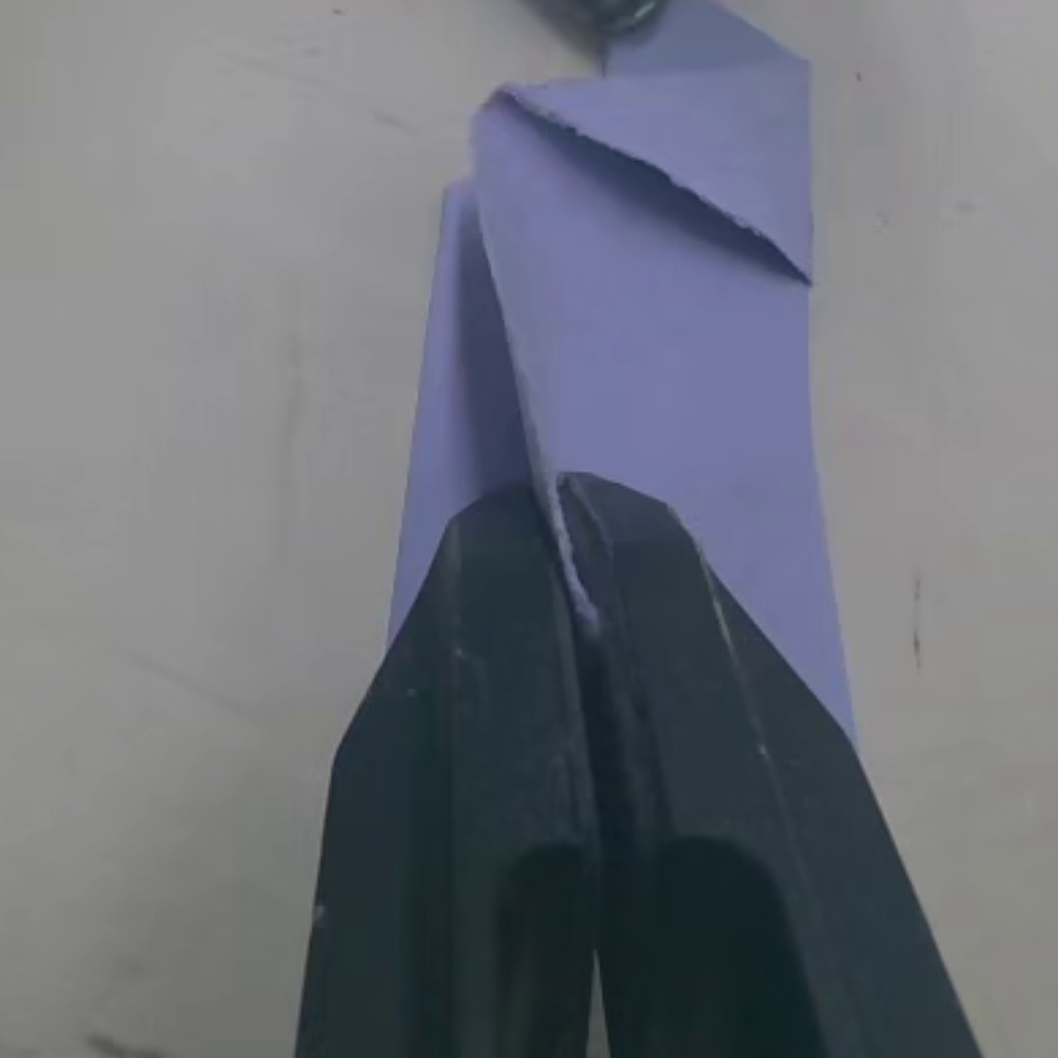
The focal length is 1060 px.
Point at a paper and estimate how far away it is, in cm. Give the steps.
Position in the image: (619, 297)
Endpoints: (428, 319), (808, 368)
Apparent size = √((808 - 428)² + (368 - 319)²) = 383 px
Real size ≈ 4.5 cm
Distance from the camera = focal length × real size / apparent size = 1060 × 4.5 / 383 = 12.5 cm
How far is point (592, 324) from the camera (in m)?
0.115
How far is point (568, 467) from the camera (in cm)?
10.6
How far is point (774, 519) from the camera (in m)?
0.110
